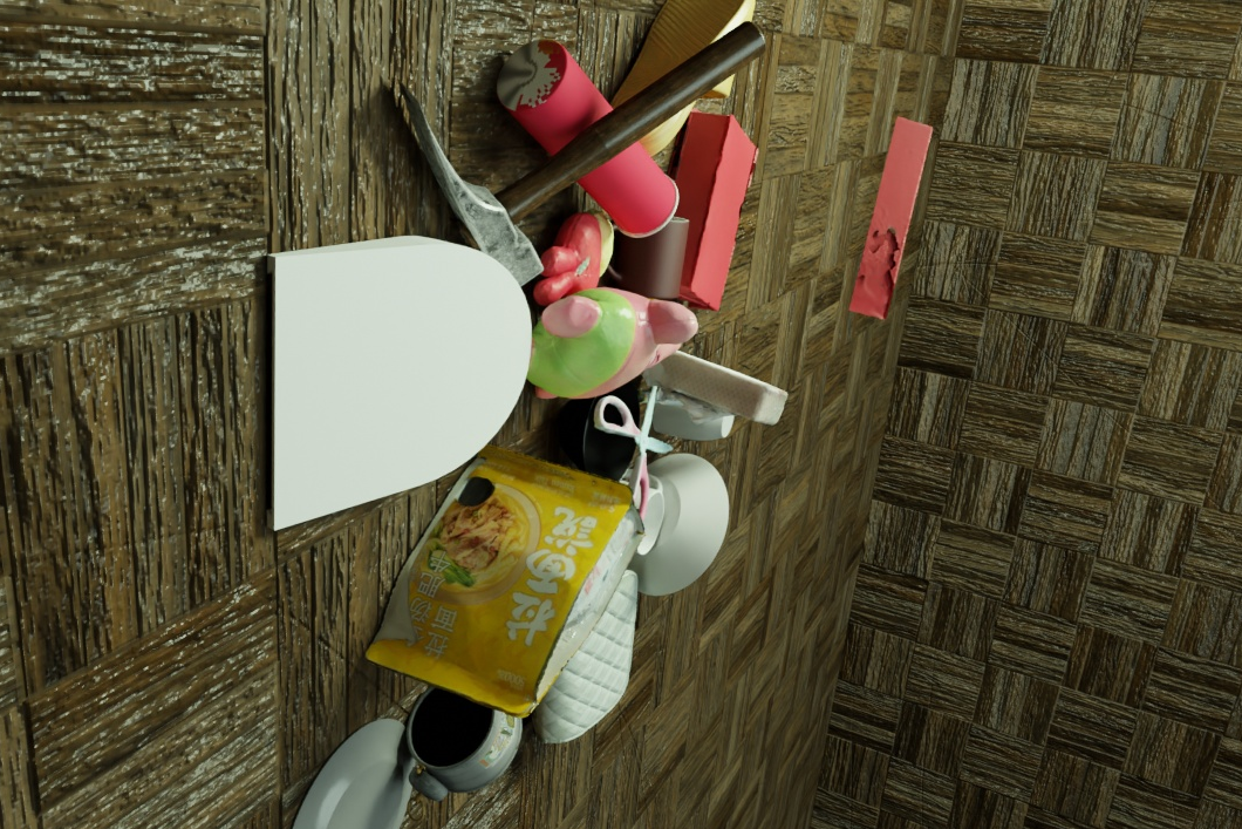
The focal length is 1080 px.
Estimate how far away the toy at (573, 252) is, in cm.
103.1
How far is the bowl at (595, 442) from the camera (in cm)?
114.4
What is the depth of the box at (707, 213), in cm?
138.7
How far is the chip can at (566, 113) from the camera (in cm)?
95.6
